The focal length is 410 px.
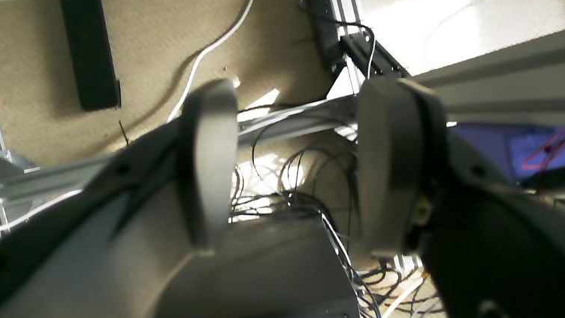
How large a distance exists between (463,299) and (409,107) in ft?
0.133

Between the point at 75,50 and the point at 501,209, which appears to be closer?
the point at 501,209

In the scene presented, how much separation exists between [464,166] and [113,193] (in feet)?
0.226

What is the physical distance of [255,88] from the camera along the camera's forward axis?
931 mm

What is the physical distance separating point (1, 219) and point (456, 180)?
1004mm

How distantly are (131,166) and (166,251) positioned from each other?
2.0cm

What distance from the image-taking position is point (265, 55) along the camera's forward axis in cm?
92.3

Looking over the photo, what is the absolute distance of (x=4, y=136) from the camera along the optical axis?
956 millimetres

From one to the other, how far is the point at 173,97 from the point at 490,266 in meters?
0.918

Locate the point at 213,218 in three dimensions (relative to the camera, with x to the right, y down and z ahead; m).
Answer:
(-0.017, 0.015, 0.104)

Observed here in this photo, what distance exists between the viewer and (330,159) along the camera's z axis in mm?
927

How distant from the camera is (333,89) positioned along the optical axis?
910mm

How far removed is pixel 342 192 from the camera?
0.933 meters

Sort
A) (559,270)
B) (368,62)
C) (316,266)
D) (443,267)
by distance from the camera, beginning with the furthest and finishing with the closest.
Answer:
(368,62) > (316,266) > (443,267) > (559,270)

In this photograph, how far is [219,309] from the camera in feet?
1.628

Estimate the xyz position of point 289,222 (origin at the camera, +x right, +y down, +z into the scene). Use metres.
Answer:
(0.016, 0.126, 0.825)

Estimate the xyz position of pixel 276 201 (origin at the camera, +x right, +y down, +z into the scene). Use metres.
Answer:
(-0.012, 0.096, 0.942)

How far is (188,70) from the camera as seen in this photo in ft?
3.032

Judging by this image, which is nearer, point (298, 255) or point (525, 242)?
point (525, 242)

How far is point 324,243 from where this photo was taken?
66.8 centimetres

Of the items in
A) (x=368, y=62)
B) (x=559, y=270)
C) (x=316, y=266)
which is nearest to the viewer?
(x=559, y=270)

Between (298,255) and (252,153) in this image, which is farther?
(252,153)
